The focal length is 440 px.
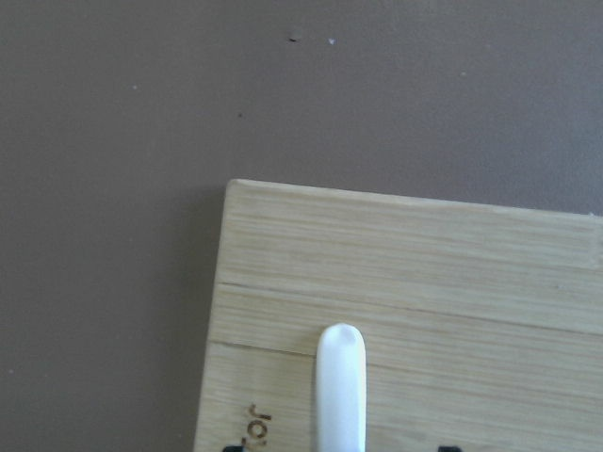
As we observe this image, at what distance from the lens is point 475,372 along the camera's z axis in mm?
157

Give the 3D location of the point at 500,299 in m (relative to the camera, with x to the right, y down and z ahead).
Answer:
(0.072, 0.027, 0.158)

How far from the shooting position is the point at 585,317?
154 millimetres

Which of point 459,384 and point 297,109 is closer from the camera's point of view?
point 459,384

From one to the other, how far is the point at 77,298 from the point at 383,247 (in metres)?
0.136

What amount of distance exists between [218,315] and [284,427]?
4.9 centimetres

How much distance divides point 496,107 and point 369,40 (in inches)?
2.31

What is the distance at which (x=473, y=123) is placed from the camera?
177mm

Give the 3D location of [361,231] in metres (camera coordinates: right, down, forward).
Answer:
(0.022, 0.002, 0.164)

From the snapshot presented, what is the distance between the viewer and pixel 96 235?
19.3cm

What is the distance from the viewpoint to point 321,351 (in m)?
0.157

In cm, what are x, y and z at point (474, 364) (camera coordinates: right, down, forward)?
(6.2, 5.1, 15.8)

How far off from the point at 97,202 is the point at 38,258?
0.123 feet

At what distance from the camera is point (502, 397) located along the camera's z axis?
156 millimetres

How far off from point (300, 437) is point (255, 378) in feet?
0.089

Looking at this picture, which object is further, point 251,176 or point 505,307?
point 251,176

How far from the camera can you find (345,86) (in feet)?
0.602

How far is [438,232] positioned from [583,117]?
0.254ft

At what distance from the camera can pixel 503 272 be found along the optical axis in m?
0.158

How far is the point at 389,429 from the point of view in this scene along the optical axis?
159mm
